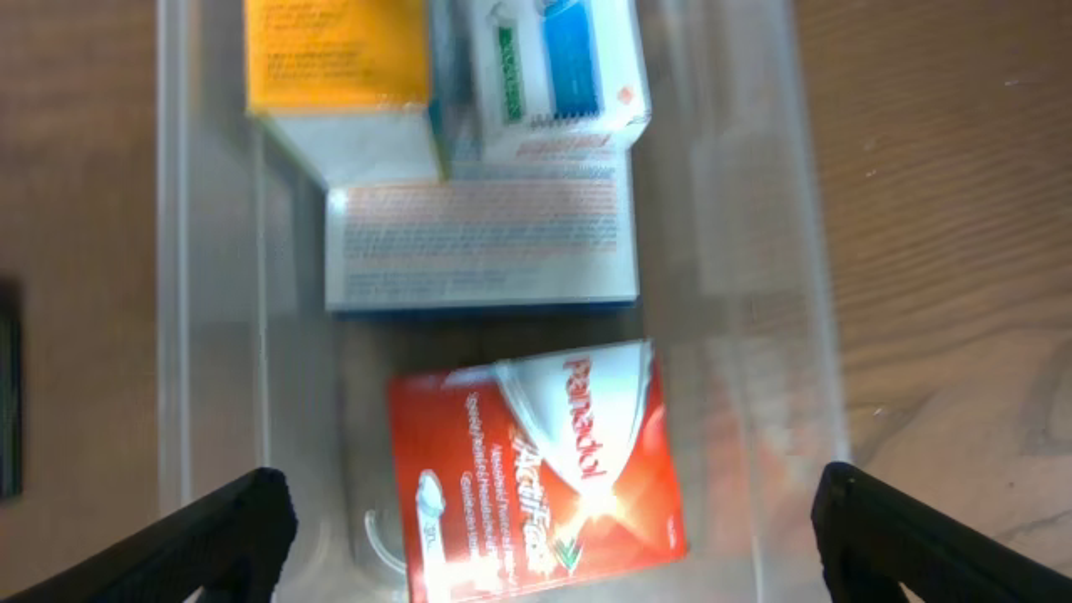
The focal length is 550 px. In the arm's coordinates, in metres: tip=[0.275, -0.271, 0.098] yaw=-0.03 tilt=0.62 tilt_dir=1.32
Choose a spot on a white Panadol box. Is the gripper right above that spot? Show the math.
White Panadol box: pixel (563, 103)
Spot straight below the gripper: (500, 450)
Error right in the image ≈ 0.014 m
Error up in the image ≈ 0.099 m
Image right, in the arm's axes = (cos(yaw), sin(yaw)) = (cos(-0.03), sin(-0.03)) = (1.000, -0.030)
Image up, in the arm's axes = (-sin(yaw), cos(yaw)) = (0.030, 1.000)
Move = error right × image right + error up × image up = 0.014 × (1.000, -0.030) + 0.099 × (0.030, 1.000) = (0.017, 0.099) m
Target = tip + move = (0.275, -0.271) + (0.017, 0.099) = (0.292, -0.172) m
Length of the move = √(0.017² + 0.099²) = 0.100 m
Lined up (within 0.02 m)? 0.100 ≥ 0.02, so no
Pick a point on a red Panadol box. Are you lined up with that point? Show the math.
Red Panadol box: pixel (533, 463)
Spot straight below the gripper: (500, 450)
Error right in the image ≈ 0.010 m
Error up in the image ≈ -0.004 m
Image right, in the arm's axes = (cos(yaw), sin(yaw)) = (cos(-0.03), sin(-0.03)) = (1.000, -0.030)
Image up, in the arm's axes = (-sin(yaw), cos(yaw)) = (0.030, 1.000)
Move = error right × image right + error up × image up = 0.010 × (1.000, -0.030) + (-0.004) × (0.030, 1.000) = (0.010, -0.004) m
Target = tip + move = (0.275, -0.271) + (0.010, -0.004) = (0.285, -0.275) m
Length of the move = √(0.010² + (-0.004)²) = 0.011 m
Lined up (within 0.02 m)? 0.011 < 0.02, so yes
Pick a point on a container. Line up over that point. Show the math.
Container: pixel (273, 371)
Spot straight below the gripper: (500, 450)
Error right in the image ≈ -0.078 m
Error up in the image ≈ 0.024 m
Image right, in the arm's axes = (cos(yaw), sin(yaw)) = (cos(-0.03), sin(-0.03)) = (1.000, -0.030)
Image up, in the arm's axes = (-sin(yaw), cos(yaw)) = (0.030, 1.000)
Move = error right × image right + error up × image up = -0.078 × (1.000, -0.030) + 0.024 × (0.030, 1.000) = (-0.077, 0.026) m
Target = tip + move = (0.275, -0.271) + (-0.077, 0.026) = (0.198, -0.245) m
Length of the move = √((-0.077)² + 0.026²) = 0.081 m
Lined up already (within 0.02 m)? 0.081 ≥ 0.02, so no
